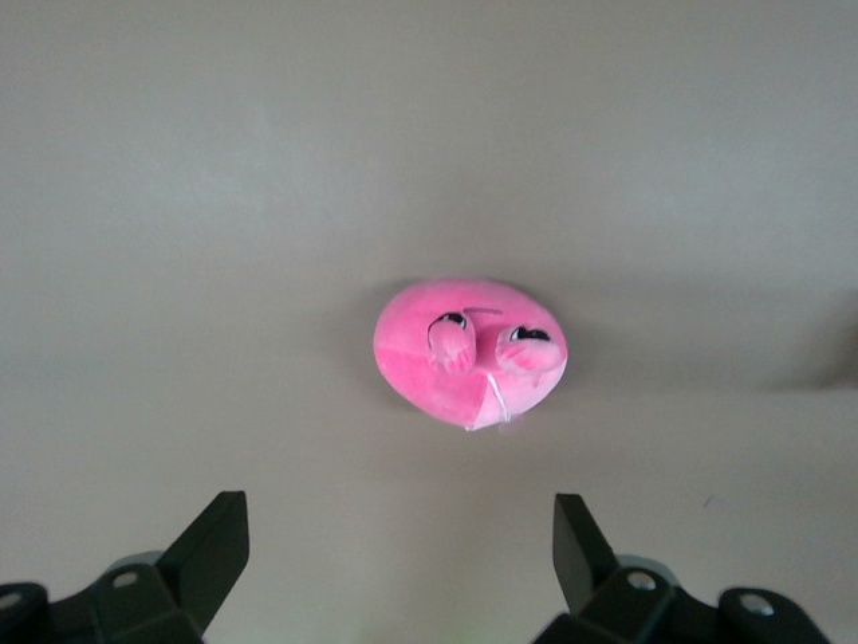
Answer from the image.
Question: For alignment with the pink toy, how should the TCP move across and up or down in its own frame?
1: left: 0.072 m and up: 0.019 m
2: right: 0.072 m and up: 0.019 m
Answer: 2

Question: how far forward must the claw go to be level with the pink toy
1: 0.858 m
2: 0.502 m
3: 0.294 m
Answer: 3

